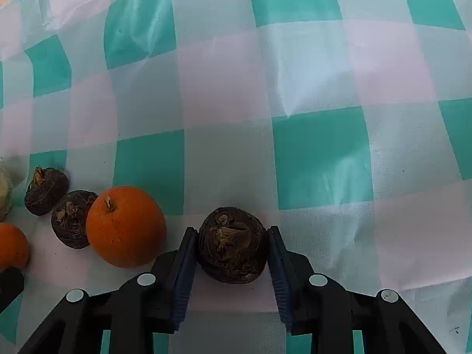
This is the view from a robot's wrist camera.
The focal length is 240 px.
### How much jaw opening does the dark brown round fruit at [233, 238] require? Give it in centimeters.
3.2 centimeters

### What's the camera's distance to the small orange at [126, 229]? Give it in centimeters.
10.2 centimeters

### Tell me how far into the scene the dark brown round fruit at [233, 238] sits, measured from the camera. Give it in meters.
0.107 meters

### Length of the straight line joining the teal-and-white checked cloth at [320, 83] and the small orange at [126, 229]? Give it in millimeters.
131 millimeters

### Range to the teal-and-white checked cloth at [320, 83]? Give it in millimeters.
129 millimeters

